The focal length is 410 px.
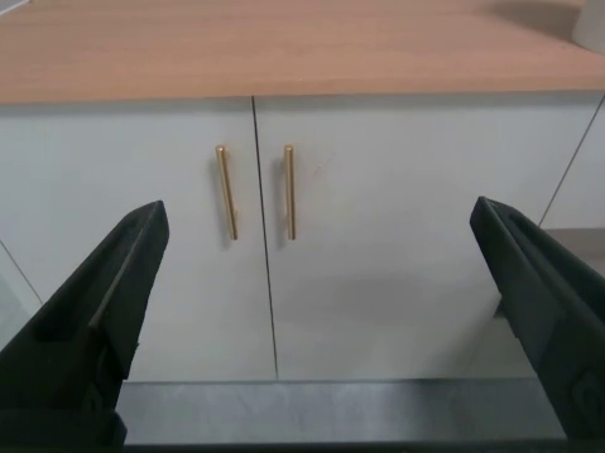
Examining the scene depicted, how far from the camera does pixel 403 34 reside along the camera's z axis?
1.724 ft

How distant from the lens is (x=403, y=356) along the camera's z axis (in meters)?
0.792

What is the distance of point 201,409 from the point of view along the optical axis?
2.948 feet

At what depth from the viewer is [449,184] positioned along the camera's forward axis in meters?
0.517

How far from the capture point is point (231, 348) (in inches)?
29.57

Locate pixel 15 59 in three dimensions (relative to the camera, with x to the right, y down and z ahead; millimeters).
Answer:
(-314, -183, 437)

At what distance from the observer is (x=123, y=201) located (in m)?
0.517

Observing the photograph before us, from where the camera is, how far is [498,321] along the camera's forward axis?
727 millimetres

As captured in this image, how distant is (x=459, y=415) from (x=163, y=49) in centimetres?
90.9

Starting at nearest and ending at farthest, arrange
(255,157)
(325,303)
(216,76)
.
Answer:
(216,76)
(255,157)
(325,303)

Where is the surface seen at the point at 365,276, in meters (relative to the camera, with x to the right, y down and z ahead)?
(0.096, 0.077, 0.629)

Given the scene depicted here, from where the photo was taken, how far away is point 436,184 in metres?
0.516

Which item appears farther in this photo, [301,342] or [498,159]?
[301,342]

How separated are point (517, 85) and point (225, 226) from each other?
0.375 metres

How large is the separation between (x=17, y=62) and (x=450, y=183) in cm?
51.6

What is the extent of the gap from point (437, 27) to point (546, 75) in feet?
0.654

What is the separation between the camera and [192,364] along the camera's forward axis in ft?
2.564

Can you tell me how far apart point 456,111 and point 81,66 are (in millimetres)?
403

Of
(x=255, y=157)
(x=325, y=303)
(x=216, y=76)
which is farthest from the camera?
(x=325, y=303)

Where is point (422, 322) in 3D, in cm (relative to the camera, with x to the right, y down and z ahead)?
(20.8, 16.7, 71.5)

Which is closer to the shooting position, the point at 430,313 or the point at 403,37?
the point at 403,37

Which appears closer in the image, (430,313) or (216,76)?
(216,76)

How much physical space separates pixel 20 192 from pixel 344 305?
489mm
